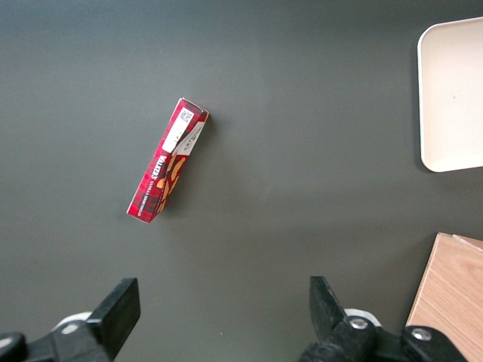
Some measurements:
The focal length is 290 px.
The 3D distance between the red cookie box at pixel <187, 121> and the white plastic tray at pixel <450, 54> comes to 49.0 cm.
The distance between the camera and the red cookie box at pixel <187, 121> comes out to 44.6 cm.
